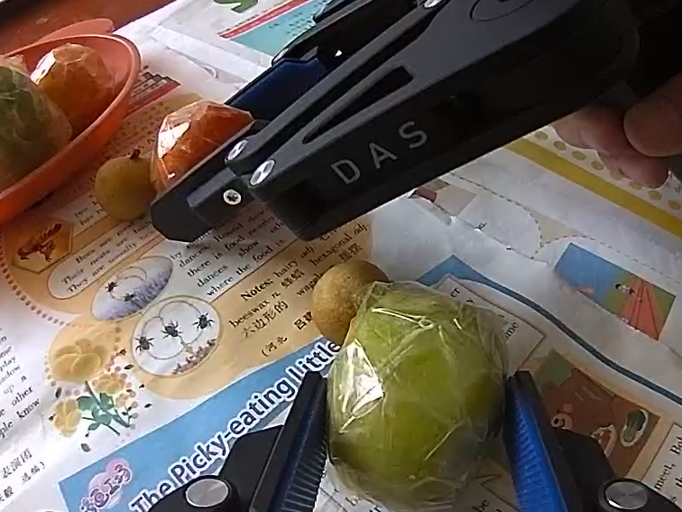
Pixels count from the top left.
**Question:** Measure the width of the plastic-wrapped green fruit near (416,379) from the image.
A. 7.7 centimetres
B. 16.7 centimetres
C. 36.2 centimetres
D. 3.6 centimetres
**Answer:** D

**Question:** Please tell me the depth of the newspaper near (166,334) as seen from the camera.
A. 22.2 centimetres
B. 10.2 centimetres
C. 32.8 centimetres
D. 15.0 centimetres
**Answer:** D

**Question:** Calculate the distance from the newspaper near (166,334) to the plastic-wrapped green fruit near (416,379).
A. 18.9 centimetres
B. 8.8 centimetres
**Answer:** B

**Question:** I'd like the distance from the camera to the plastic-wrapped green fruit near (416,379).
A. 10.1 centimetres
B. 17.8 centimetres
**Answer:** A

